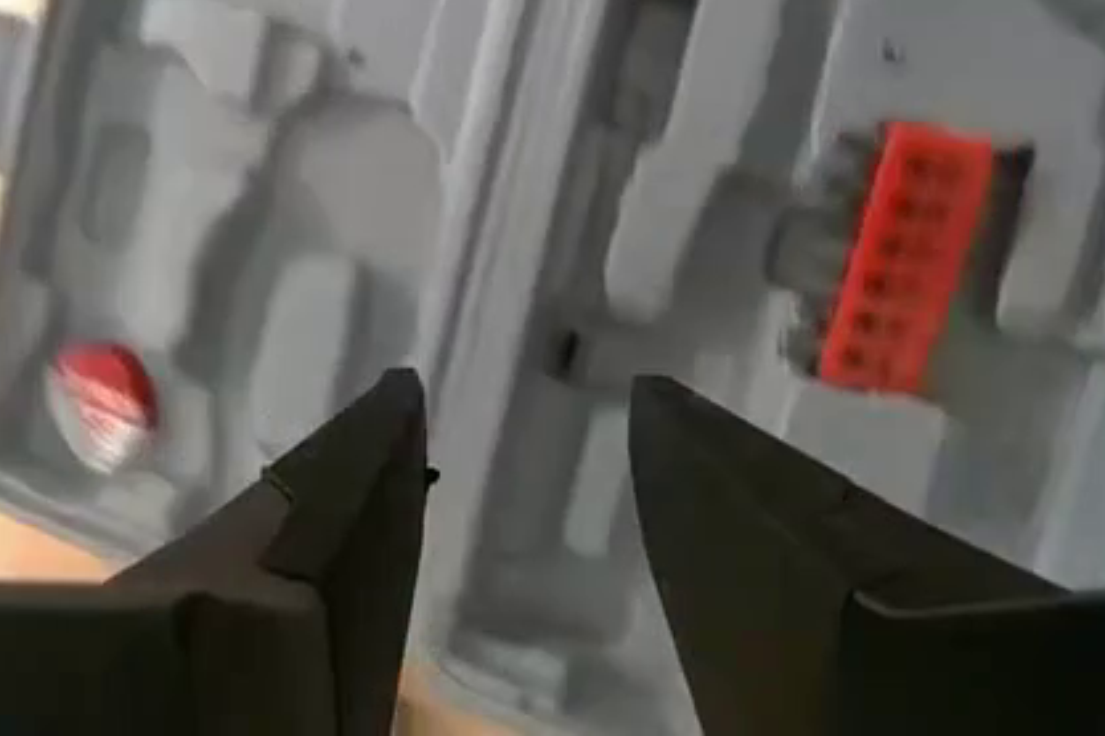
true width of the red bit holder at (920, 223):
2 centimetres
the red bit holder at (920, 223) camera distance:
16 centimetres
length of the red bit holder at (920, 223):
5 centimetres
